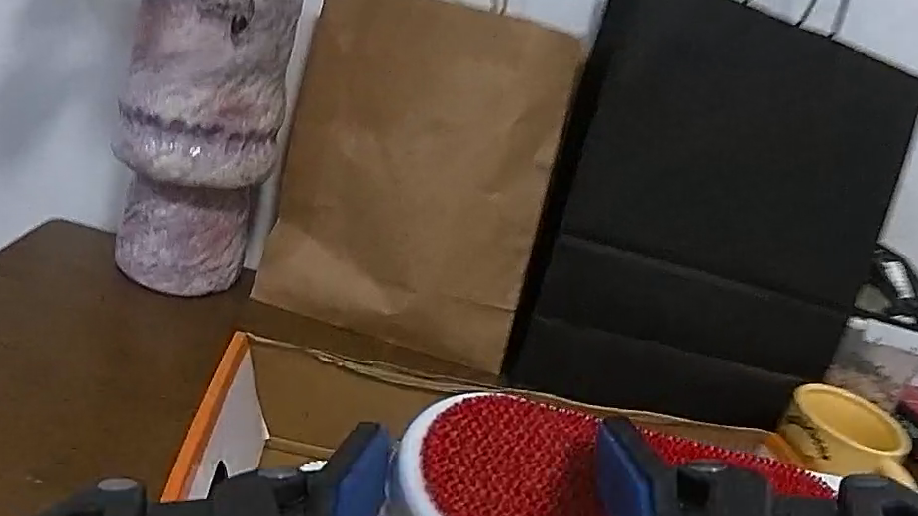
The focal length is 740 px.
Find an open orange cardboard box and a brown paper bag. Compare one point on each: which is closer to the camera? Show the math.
Open orange cardboard box: at (303, 399), depth ≈ 39.5 cm
Brown paper bag: at (402, 191), depth ≈ 55.6 cm
Comparison: 39.5 < 55.6
Closer: open orange cardboard box
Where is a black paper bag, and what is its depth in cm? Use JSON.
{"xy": [709, 211], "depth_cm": 52.4}
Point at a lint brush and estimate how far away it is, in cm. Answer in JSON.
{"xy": [511, 478], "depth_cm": 14.9}
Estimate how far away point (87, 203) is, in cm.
62.3
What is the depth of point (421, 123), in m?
0.55
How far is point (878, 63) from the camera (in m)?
0.49
